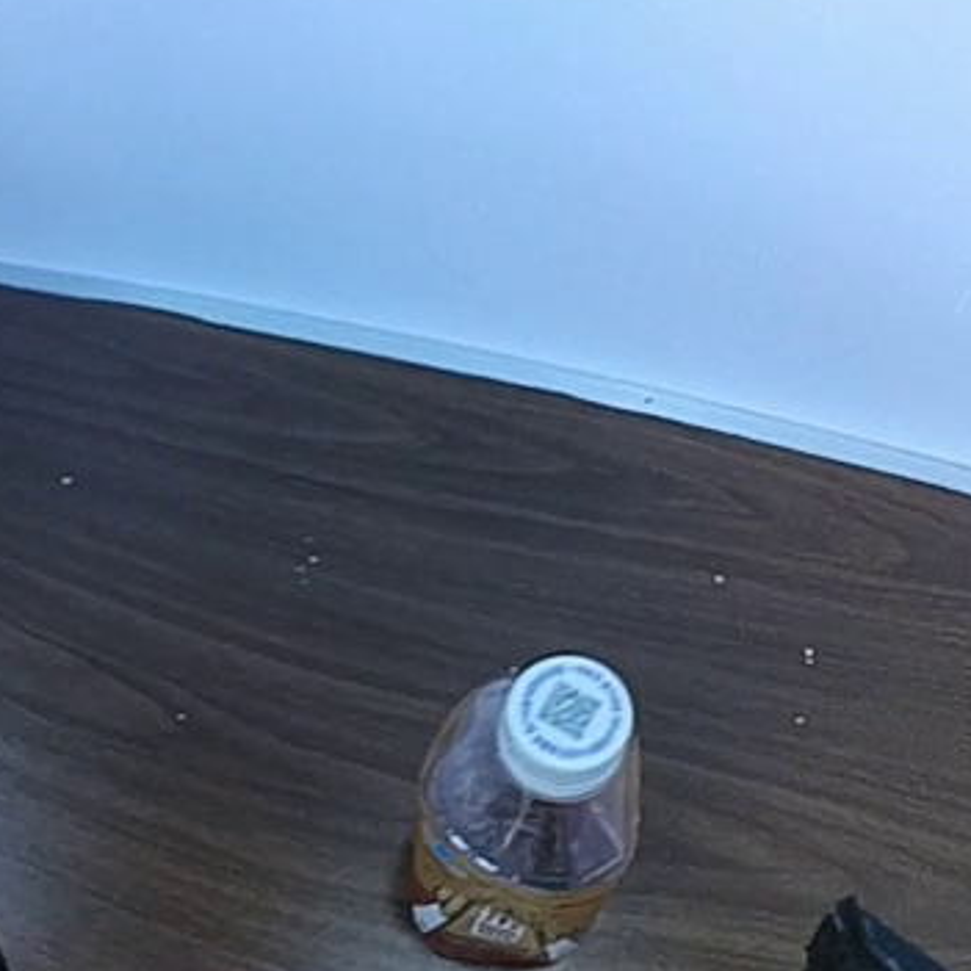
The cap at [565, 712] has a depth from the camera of 20.7 centimeters.
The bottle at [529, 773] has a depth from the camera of 20.9 centimeters.
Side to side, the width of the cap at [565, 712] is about 3.0 centimeters.
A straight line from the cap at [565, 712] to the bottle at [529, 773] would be 1.7 centimeters long.
